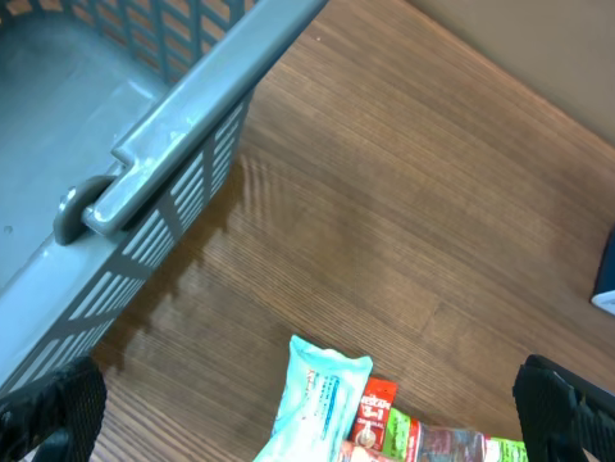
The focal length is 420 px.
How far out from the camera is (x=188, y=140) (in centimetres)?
13.9

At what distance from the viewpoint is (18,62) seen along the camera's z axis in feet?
1.209

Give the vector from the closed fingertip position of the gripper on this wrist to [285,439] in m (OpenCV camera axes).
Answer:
(-0.018, 0.137, 0.244)

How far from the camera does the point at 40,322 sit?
14.0cm

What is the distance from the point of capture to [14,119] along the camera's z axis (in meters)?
0.360

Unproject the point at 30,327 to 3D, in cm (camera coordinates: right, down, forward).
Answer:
(-9.3, 3.2, 13.9)

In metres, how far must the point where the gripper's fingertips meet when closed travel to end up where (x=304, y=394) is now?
0.287

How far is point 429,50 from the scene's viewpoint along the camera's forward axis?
1.559ft

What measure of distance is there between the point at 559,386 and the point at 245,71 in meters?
0.128

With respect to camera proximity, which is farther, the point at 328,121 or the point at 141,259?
the point at 328,121

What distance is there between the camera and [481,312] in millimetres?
420

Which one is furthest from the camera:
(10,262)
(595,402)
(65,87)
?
(65,87)

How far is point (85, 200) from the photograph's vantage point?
5.29 inches

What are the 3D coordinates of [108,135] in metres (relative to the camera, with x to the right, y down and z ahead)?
(-0.178, -0.085, 0.372)

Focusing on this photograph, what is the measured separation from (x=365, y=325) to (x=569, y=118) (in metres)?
0.351

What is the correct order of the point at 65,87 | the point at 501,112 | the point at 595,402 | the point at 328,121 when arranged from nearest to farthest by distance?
1. the point at 595,402
2. the point at 65,87
3. the point at 328,121
4. the point at 501,112

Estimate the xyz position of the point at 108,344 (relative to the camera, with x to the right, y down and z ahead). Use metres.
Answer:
(-0.172, 0.098, 0.358)

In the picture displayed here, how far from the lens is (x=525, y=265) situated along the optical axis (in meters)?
0.439

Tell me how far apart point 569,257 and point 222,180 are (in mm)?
379

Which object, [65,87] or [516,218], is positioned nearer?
[65,87]

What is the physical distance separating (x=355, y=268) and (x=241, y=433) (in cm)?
18.0

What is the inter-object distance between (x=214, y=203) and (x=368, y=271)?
0.163 m

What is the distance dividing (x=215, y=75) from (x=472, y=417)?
39.4cm

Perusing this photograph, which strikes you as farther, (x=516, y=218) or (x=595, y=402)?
(x=516, y=218)

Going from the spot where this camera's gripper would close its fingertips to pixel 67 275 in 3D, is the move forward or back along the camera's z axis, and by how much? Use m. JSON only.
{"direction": "forward", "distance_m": 0.049}

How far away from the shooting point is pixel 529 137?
47.3 cm

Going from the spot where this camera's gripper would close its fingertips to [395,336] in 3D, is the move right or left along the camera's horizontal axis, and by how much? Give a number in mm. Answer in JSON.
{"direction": "right", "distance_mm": 85}
